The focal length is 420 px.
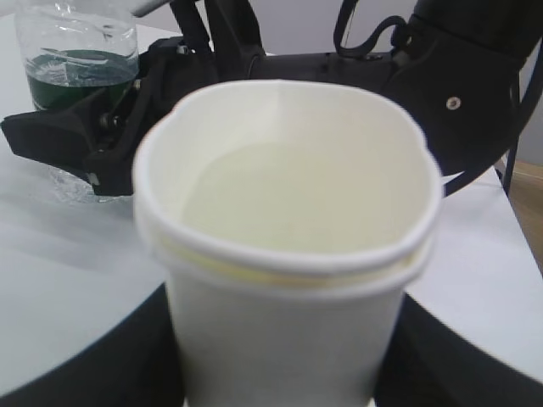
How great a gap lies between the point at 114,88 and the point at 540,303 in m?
0.261

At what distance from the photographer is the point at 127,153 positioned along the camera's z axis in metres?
0.201

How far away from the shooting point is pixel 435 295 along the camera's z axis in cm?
22.9

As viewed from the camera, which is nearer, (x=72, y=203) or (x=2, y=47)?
(x=72, y=203)

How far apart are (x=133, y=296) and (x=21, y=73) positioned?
28.9 cm

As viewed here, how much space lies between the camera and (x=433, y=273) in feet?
0.797

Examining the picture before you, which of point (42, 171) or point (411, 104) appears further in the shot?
point (42, 171)

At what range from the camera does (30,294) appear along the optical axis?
0.630 feet

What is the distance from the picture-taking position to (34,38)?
0.203m

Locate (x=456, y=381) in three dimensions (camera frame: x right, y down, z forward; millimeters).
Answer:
(29, 30, 66)

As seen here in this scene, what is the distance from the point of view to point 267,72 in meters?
0.204

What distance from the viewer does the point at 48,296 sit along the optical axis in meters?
0.193

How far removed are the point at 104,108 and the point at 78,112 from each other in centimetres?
1.7

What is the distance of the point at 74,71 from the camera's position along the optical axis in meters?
0.210

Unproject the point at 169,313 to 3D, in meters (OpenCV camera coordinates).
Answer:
(-0.021, 0.026, 0.088)

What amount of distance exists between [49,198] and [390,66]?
0.203 metres

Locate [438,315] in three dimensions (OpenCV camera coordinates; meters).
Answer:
(0.086, 0.065, 0.217)

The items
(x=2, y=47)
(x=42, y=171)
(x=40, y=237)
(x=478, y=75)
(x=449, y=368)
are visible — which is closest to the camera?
(x=449, y=368)

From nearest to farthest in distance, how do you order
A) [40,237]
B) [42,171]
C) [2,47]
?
1. [40,237]
2. [42,171]
3. [2,47]

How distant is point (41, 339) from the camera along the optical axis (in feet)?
0.573

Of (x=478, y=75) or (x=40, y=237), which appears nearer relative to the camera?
(x=478, y=75)

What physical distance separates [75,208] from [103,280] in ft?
0.197

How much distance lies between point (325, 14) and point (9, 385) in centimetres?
65.8
